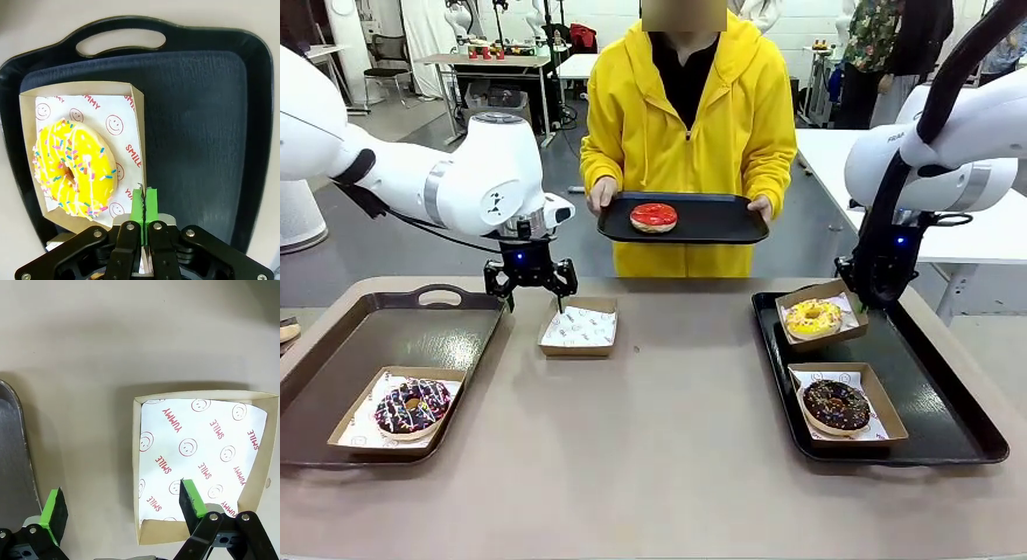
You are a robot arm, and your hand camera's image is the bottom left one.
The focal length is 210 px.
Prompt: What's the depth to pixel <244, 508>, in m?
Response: 0.208 metres.

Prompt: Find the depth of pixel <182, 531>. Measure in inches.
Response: 7.8 inches.

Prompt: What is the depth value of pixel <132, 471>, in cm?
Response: 19.2 centimetres.

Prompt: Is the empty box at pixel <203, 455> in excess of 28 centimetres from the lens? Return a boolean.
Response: False

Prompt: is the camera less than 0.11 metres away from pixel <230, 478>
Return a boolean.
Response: False

